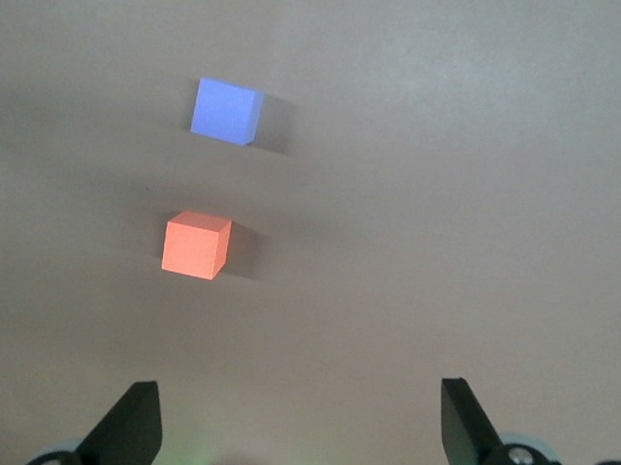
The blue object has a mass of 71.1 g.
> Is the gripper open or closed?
The gripper is open.
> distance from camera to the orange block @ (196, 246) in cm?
56 centimetres.
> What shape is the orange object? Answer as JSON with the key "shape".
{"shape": "cube"}
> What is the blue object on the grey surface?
It is a plain block.
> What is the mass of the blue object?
71.1 g
